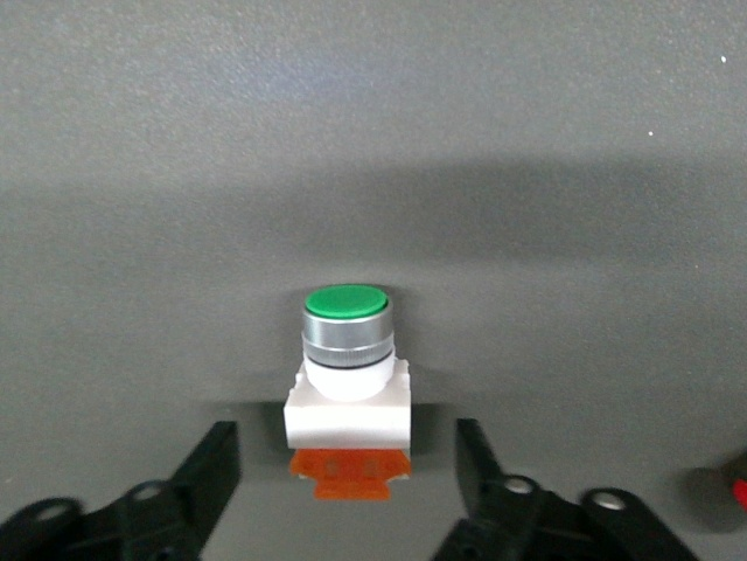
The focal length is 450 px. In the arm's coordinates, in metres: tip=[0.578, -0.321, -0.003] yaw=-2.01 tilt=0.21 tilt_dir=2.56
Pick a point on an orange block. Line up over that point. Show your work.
Orange block: pixel (346, 473)
Going straight down, the gripper lands at: (348, 456)
Error right in the image: about 0.001 m
Error up in the image: about 0.012 m (measured parallel to the ground, though from here the point appears below the landing spot)
Image right, in the arm's axes = (cos(yaw), sin(yaw)) = (cos(-2.01), sin(-2.01)) = (-0.425, -0.905)
Image up, in the arm's axes = (-sin(yaw), cos(yaw)) = (0.905, -0.425)
Move = error right * image right + error up * image up = 0.001 * (-0.425, -0.905) + 0.012 * (0.905, -0.425) = (0.010, -0.006) m
New position = tip + move = (0.578, -0.321) + (0.010, -0.006) = (0.588, -0.327) m
Distance to move = sqrt(0.010^2 + (-0.006)^2) = 0.012 m
Already lined up (within 0.02 m)? 0.012 < 0.02, so yes
